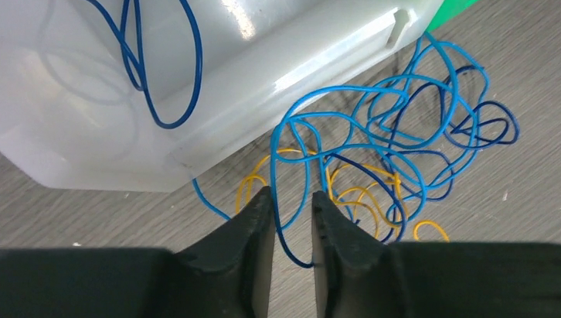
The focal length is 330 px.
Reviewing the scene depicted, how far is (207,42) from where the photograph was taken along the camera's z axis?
140 mm

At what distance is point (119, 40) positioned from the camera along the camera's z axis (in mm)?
128

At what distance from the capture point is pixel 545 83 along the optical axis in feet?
0.661

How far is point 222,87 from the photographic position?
0.386ft

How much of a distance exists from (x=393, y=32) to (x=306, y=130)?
6.9cm

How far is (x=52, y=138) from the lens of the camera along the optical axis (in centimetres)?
7.1

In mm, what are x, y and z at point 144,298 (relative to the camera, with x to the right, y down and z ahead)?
(-15, 16, 38)

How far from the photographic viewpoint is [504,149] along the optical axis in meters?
0.218

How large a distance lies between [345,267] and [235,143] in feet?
0.248

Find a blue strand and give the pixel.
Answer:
(273,191)

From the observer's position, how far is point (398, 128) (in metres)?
0.188

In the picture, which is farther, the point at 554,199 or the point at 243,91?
the point at 554,199

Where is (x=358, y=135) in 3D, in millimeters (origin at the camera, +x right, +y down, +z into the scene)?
(43, -13, 182)

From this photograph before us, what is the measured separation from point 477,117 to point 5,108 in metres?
0.219

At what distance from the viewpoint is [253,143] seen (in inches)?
6.67

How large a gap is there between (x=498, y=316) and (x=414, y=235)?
219mm

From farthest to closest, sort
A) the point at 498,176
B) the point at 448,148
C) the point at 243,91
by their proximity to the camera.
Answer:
the point at 498,176 > the point at 448,148 > the point at 243,91

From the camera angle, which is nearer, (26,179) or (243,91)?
(243,91)
